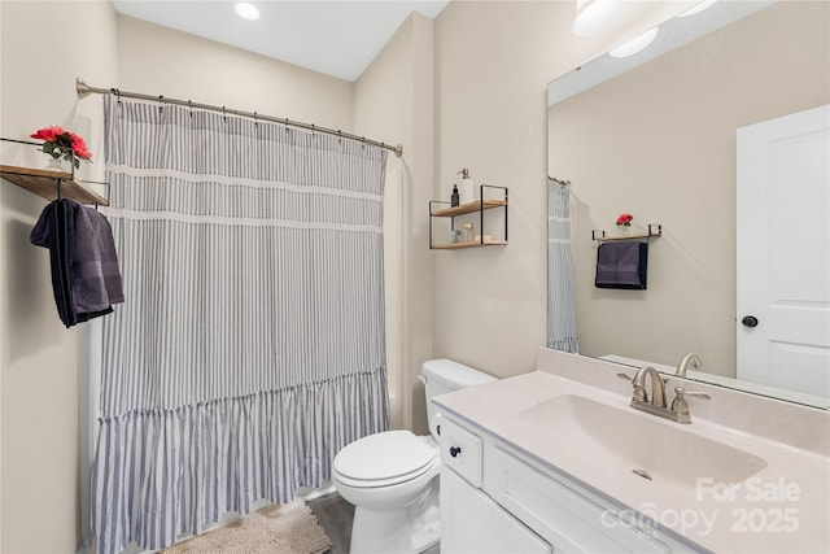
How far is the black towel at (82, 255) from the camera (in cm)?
104.2
